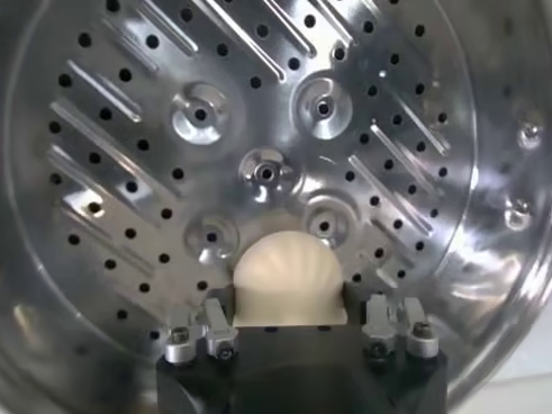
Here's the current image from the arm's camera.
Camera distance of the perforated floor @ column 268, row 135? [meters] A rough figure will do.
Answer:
0.22
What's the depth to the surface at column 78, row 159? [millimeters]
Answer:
204
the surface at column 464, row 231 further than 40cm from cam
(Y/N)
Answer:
N
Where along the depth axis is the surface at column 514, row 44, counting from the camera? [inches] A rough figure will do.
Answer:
8
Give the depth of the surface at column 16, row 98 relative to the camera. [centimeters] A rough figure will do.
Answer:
19
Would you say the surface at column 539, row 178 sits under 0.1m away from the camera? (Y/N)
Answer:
N
